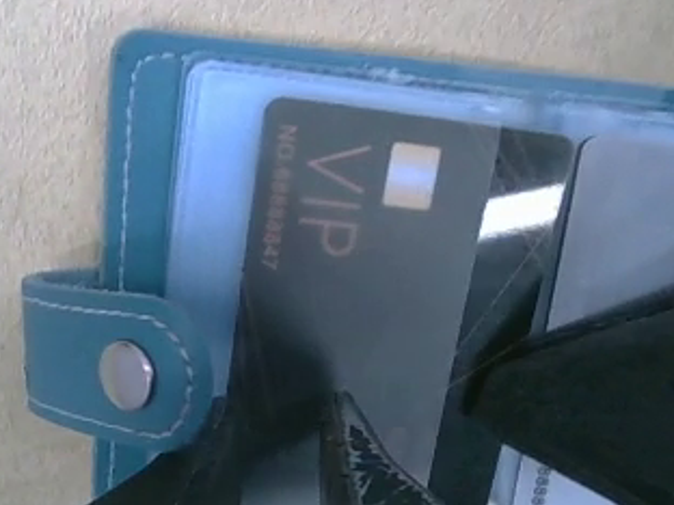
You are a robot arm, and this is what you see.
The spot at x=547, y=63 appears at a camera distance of 15.5 cm.
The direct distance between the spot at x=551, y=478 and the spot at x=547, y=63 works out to 7.9 cm.
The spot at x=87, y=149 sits 14.0 cm from the camera.
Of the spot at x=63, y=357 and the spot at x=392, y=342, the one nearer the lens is the spot at x=63, y=357.
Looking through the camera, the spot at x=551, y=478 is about 16.3 cm away.
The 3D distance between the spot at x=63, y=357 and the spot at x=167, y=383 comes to 1.9 cm.
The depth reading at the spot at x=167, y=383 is 11.4 cm.
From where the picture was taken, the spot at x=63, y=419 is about 12.4 cm away.
